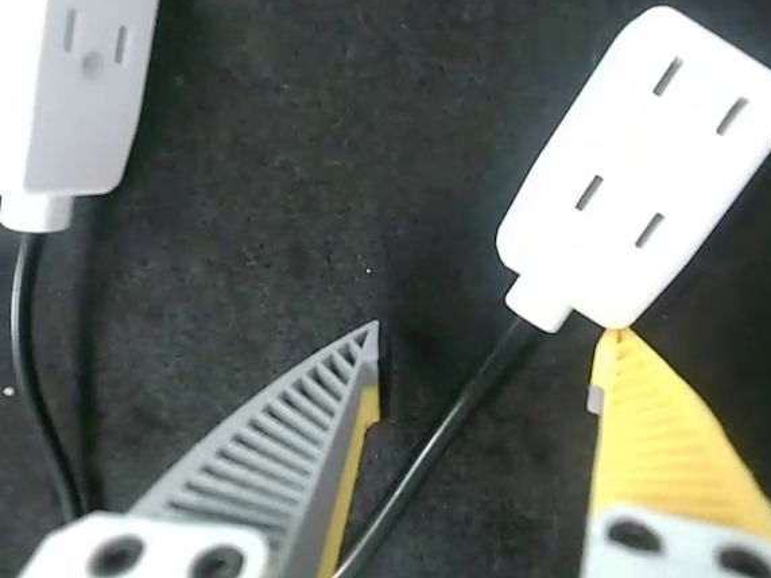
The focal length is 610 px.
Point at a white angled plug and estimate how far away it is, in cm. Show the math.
Position in the image: (678, 116)
Edge pixels: (539, 326), (728, 43)
Size in the image = √((728 - 539)² + (326 - 43)²) = 340 px
Actual size ≈ 5.7 cm
Depth = focal length × actual size / size in the image = 610 × 5.7 / 340 = 10.2 cm
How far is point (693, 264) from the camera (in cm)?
12.3
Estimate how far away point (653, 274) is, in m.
0.105
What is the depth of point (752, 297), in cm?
12.3
